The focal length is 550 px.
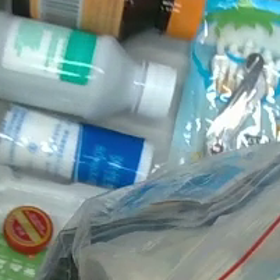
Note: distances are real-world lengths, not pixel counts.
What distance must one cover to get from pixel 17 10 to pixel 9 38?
1.00 inches

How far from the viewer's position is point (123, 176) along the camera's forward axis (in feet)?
0.929

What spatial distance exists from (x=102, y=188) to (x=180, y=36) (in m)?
0.091

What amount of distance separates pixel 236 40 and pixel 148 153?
0.278 feet

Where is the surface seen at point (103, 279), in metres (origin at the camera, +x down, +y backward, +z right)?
(0.032, -0.123, -0.008)

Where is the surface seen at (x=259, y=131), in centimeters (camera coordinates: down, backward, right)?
(-0.4, -31.0, 6.5)

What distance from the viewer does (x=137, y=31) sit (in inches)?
11.85

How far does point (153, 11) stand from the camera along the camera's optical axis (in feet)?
0.962

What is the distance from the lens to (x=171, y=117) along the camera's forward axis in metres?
0.313

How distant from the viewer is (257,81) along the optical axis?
313mm

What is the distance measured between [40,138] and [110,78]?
47 mm

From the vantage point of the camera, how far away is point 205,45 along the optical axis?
0.320m

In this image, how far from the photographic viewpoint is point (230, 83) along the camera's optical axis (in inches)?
12.35

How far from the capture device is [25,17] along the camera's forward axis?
294mm

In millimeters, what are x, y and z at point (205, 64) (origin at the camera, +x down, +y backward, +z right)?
(-41, -318, 36)

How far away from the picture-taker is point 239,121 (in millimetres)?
310

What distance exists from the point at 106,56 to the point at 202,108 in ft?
0.215
